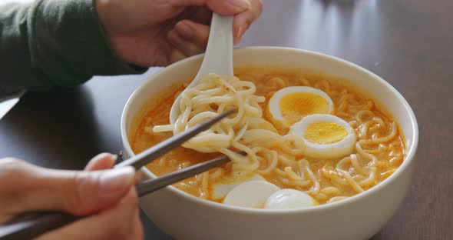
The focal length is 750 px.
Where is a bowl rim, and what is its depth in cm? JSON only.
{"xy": [295, 210], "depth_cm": 46.5}
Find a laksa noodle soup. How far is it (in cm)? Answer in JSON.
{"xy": [276, 138], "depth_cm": 58.2}
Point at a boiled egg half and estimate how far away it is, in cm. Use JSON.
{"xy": [325, 136], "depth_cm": 59.8}
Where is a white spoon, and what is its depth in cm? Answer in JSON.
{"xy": [213, 55], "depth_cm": 62.4}
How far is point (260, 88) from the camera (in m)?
0.666
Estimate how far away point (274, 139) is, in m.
0.581
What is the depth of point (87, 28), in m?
0.653
